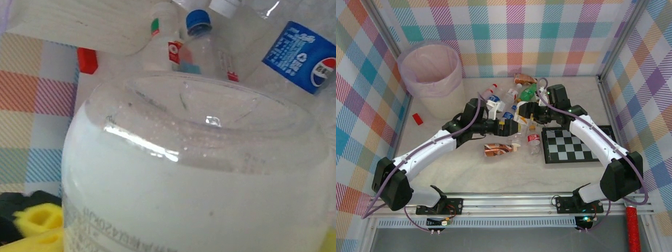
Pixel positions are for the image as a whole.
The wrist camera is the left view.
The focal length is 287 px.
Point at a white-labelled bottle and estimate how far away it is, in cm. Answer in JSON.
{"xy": [195, 195], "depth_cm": 4.9}
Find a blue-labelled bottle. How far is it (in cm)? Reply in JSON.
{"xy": [304, 56], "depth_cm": 23.2}
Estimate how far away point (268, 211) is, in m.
0.051
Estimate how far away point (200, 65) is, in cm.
32.7
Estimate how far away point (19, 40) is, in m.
0.643
